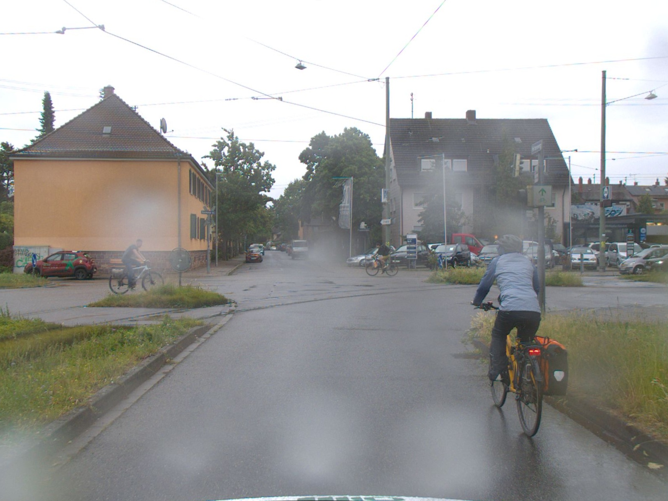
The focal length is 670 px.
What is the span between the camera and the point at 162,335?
9.49 meters

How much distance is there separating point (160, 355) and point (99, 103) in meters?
38.3

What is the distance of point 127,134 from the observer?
41.8 meters

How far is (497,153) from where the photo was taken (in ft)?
214

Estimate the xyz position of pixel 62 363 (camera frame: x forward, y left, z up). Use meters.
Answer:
(7.90, 3.21, -1.27)

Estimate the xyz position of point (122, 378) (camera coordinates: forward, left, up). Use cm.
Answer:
(688, 217, -125)

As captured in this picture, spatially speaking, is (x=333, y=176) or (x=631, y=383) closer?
(x=631, y=383)

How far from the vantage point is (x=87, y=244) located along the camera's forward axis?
4031cm

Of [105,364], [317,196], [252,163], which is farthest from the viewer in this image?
[252,163]

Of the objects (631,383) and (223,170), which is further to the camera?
(223,170)

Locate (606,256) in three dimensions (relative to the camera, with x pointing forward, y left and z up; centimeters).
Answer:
(4224, -1683, -37)

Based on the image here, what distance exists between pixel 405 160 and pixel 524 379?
58.7m

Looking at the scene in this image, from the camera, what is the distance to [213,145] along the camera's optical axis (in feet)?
223

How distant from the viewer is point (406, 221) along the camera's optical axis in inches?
2454

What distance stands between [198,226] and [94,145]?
360 inches

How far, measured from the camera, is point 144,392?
7.03 m

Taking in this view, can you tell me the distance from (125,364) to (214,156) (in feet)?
196

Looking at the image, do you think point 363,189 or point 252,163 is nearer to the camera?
point 363,189

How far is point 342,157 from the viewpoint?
6003 centimetres

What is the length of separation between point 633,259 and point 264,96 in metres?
27.0

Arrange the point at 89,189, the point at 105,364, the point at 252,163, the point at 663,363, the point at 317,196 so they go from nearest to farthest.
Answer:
the point at 663,363, the point at 105,364, the point at 89,189, the point at 317,196, the point at 252,163

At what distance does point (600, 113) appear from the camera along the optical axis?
139 feet

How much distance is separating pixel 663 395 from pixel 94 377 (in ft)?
18.2
